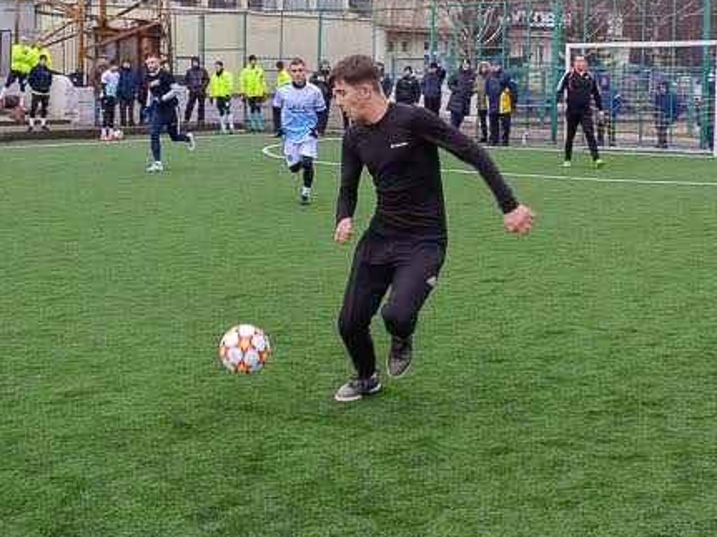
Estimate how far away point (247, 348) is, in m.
6.105
